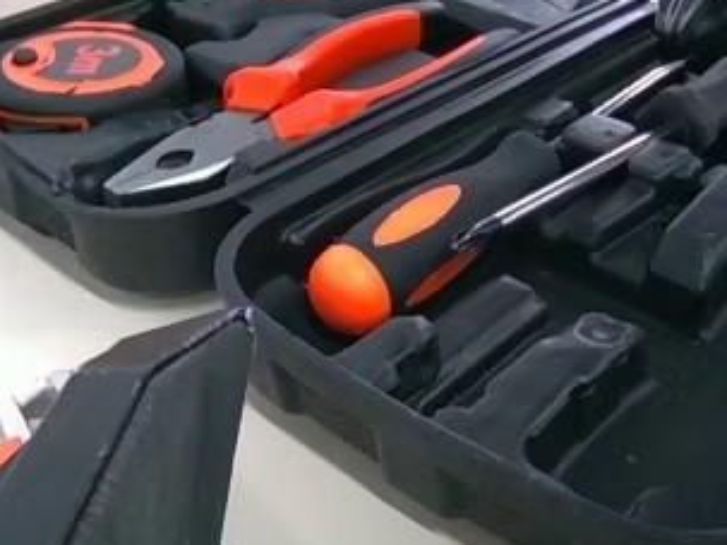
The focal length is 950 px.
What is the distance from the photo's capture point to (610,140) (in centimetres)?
25.5

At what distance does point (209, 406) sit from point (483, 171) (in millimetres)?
163

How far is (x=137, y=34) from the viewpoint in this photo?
12.22 inches

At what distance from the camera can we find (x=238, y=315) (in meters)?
0.103

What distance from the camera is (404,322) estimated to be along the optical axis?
19.6cm

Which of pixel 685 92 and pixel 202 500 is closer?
pixel 202 500

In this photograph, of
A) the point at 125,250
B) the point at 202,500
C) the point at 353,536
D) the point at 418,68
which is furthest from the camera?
the point at 418,68

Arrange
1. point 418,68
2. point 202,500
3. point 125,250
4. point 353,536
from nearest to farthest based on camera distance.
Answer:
point 202,500 → point 353,536 → point 125,250 → point 418,68

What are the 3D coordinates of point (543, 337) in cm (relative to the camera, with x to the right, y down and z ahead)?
(4.1, 1.5, 21.1)

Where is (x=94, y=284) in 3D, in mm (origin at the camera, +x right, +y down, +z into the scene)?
(-66, 3, 245)

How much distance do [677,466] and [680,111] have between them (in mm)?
123

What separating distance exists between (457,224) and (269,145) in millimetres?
58

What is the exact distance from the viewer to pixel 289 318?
21.2 centimetres

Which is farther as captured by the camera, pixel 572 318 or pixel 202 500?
pixel 572 318

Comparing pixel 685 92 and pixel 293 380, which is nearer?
pixel 293 380

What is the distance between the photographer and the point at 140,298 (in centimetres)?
24.0

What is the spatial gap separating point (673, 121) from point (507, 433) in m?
0.133

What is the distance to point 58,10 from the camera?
1.069 feet

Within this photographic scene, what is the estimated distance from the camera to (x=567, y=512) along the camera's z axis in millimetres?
154

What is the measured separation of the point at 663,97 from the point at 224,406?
0.210 m

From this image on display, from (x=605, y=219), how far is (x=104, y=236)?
119mm

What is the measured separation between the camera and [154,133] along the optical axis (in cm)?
27.0

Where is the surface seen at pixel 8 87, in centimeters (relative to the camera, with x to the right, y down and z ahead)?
(-9.7, -5.1, 27.9)
